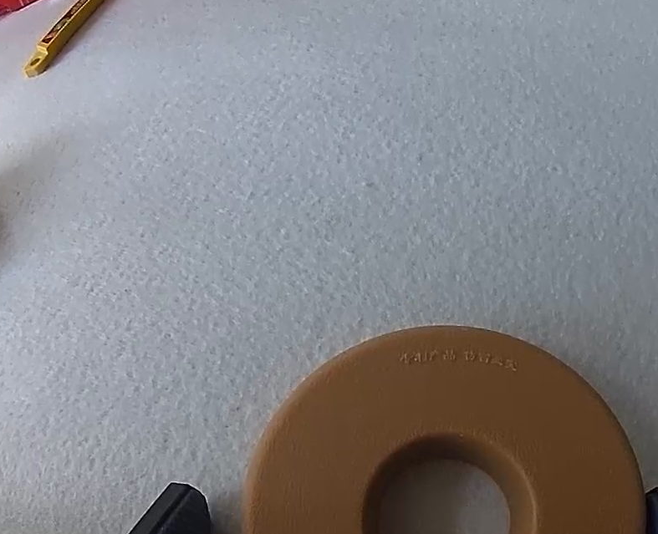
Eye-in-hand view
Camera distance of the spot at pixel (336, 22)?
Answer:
About 211 mm.
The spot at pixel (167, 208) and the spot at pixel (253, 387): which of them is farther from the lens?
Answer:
The spot at pixel (167, 208).
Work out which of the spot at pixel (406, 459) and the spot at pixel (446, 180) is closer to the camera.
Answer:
The spot at pixel (406, 459).
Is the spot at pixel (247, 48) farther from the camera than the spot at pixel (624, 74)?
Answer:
Yes.
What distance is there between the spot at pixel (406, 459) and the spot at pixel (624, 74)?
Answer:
About 172 mm.
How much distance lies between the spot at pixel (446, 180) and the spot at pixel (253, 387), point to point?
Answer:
About 82 mm.
